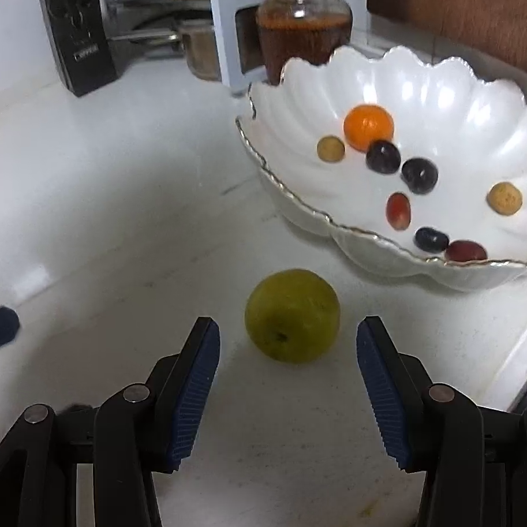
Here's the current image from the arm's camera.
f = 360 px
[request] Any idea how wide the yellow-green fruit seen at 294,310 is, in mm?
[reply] 46 mm
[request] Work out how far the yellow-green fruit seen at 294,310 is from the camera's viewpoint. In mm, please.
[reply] 161 mm
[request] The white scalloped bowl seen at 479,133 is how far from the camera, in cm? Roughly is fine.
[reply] 31 cm
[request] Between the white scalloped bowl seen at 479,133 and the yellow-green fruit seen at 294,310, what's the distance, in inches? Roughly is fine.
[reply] 11 in
